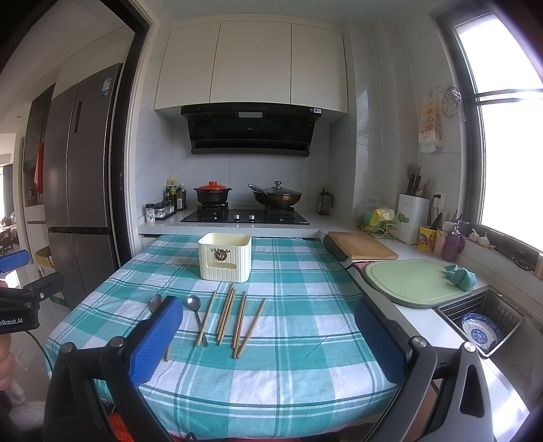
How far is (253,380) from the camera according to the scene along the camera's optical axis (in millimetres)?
307

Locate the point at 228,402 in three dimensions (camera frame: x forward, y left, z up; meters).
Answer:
(0.257, 0.064, -0.278)

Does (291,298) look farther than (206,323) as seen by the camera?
Yes

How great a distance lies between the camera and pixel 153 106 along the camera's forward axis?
1.046 m

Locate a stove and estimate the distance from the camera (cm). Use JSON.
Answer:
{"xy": [244, 216], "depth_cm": 133.9}

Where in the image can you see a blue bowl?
(479, 328)

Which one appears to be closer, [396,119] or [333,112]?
[396,119]

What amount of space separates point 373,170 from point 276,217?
0.689 metres

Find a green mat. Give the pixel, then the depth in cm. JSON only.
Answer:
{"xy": [412, 282], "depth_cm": 49.9}

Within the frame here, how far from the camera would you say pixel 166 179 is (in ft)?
4.754

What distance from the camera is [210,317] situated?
479mm

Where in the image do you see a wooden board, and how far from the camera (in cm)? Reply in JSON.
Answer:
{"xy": [361, 245], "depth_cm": 81.8}

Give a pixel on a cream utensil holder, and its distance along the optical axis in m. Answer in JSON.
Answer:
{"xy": [225, 256], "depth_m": 0.635}

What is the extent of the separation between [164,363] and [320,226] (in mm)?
1048

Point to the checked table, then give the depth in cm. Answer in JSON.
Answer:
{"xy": [305, 289], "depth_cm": 63.1}

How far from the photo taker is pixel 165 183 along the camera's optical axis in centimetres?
143.7

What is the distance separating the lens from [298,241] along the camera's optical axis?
1.077 metres

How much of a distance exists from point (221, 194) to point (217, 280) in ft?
2.567

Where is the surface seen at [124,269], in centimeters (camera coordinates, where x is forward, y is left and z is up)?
(66.2, 55.9, -13.5)

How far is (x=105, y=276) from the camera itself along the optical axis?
1053mm

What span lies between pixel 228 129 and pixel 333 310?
1.370 m

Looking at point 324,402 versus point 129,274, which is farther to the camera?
point 129,274

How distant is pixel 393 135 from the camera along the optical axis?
0.927 metres
